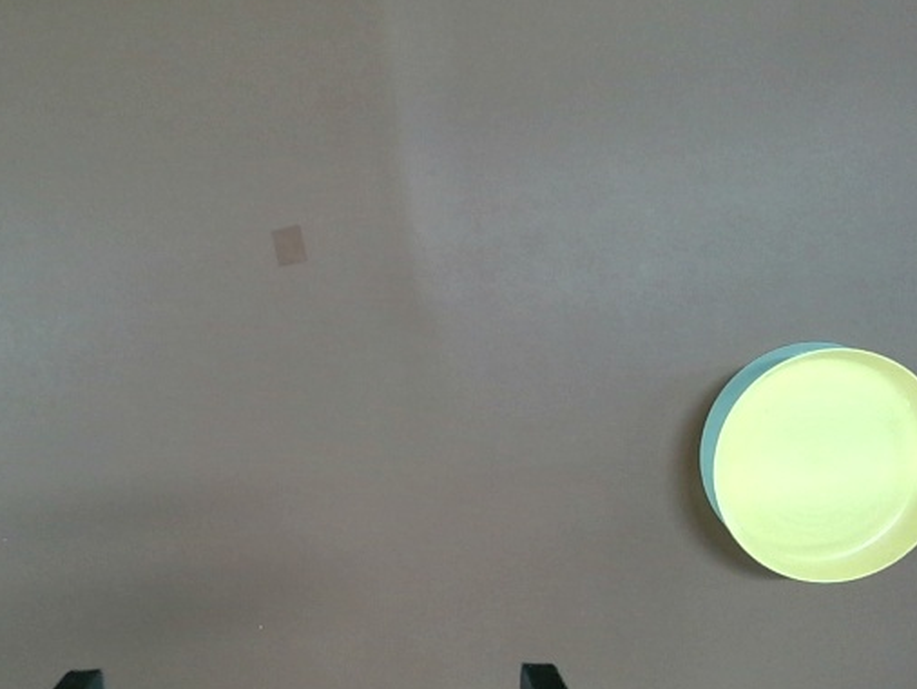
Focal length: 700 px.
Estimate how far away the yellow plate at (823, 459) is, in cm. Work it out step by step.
Real size ≈ 18.7 cm
Edge pixels: (824, 350), (824, 581)
Size in the image = 581 - 350 = 231 px
Depth = focal length × real size / size in the image = 700 × 18.7 / 231 = 56.7 cm
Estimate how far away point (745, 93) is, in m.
0.552
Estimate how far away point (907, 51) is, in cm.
54.7
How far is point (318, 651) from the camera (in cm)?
59.3
